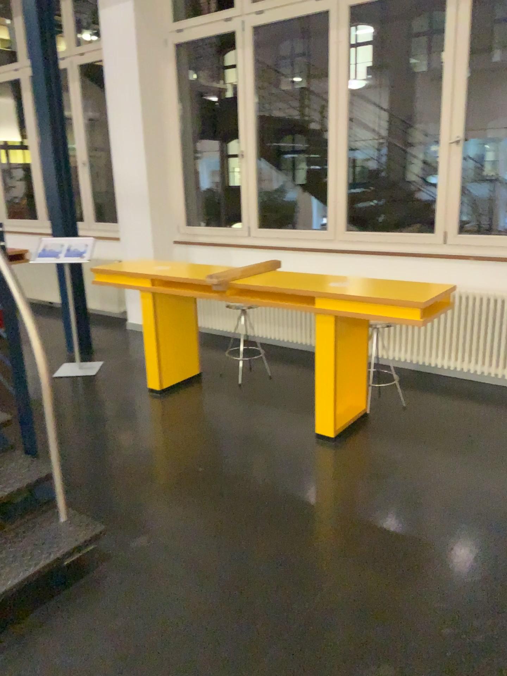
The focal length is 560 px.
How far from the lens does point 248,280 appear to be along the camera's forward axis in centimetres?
346

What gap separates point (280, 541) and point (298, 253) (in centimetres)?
287

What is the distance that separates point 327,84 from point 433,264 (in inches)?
64.8

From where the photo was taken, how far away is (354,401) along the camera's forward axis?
3387 millimetres

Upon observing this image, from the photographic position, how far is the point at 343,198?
4.61 m

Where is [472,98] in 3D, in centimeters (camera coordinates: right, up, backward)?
(151, 159, -384)

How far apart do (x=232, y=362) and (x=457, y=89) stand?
2.60m

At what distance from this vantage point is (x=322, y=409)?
3252 millimetres

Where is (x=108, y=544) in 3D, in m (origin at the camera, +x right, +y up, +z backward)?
(-0.61, -0.90, -2.38)

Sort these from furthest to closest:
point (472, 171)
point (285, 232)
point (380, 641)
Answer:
point (285, 232) > point (472, 171) > point (380, 641)

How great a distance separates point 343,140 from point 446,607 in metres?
3.55

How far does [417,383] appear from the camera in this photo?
403 centimetres

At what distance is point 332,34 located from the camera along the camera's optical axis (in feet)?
14.1

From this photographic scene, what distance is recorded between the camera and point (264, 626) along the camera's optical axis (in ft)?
6.35

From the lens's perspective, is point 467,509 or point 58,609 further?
point 467,509

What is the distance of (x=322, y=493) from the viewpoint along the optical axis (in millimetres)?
2729

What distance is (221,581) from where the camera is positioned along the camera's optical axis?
84.6 inches

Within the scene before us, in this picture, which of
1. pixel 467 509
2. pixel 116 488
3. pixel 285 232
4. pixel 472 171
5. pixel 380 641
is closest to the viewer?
pixel 380 641

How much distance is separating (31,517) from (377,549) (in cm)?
143

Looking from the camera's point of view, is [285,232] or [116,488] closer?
[116,488]

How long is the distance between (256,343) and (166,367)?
0.98 metres

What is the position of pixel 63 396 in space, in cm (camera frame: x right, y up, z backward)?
(-135, -47, -402)
